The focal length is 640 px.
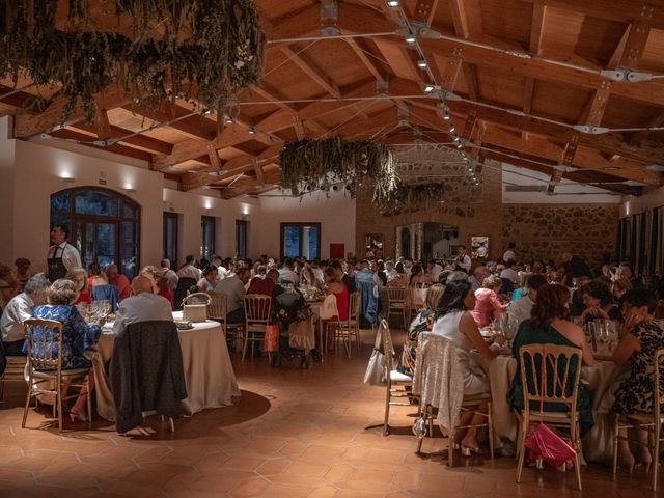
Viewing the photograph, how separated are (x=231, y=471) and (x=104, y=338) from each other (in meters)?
1.77

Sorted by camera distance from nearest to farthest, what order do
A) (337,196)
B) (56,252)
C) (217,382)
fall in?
1. (217,382)
2. (56,252)
3. (337,196)

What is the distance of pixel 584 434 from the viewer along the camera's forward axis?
4328 mm

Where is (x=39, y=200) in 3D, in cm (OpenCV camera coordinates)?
(-445, -74, 982)

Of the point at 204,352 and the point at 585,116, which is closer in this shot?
the point at 204,352

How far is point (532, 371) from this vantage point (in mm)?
4039

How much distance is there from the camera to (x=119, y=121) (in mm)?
11375

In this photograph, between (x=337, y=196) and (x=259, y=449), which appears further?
(x=337, y=196)

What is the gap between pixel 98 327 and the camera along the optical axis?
5.25 meters

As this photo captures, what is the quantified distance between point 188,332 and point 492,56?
202 inches

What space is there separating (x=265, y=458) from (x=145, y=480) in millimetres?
833

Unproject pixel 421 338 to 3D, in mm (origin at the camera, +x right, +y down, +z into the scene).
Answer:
(631, 631, 4527)

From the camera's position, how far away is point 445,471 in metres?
4.26

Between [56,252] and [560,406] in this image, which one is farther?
[56,252]

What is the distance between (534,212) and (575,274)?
7.62 meters

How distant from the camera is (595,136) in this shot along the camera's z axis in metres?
10.4

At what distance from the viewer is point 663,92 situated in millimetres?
7426

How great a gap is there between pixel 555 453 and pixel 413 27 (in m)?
4.59

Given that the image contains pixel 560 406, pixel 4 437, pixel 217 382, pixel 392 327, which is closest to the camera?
pixel 560 406

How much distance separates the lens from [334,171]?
972cm

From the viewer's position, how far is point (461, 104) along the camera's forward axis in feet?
40.3

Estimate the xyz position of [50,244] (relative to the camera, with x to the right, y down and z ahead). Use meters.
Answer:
(-4.41, -0.07, 10.08)

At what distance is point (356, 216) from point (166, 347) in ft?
49.4
